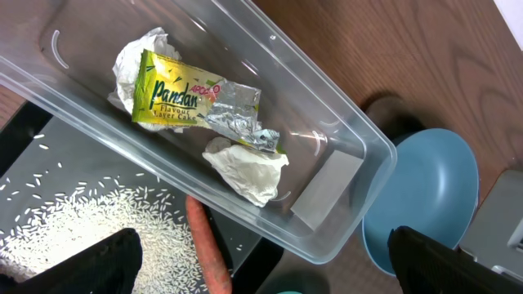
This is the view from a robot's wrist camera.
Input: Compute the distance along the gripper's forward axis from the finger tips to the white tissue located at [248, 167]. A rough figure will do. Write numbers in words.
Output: sixteen centimetres
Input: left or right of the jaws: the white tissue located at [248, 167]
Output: left
